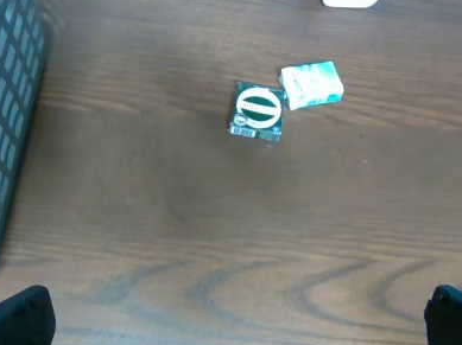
How far is it, along the gripper's heading, from the fingertips to the teal-and-white box seen at column 311, row 83?
Answer:
422 millimetres
How far must I translate sideways so my jaws align with the teal-and-white box seen at column 311, row 83?
Answer:
94 millimetres right
